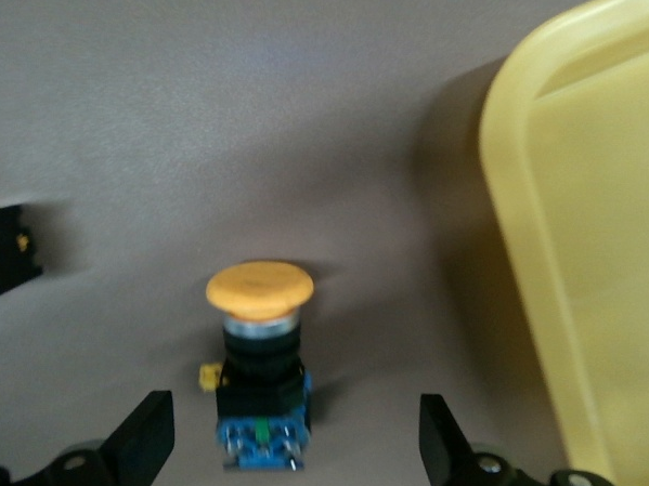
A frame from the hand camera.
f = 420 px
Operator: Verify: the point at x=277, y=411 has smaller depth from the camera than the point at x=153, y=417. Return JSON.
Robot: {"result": false}
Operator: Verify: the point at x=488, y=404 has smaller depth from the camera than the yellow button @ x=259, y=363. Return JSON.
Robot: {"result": false}
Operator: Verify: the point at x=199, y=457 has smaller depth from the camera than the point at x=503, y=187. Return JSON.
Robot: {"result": false}
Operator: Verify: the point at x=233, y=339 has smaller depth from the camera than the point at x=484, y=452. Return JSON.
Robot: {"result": false}
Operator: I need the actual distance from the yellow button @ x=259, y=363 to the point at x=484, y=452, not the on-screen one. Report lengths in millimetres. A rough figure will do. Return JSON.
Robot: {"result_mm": 79}
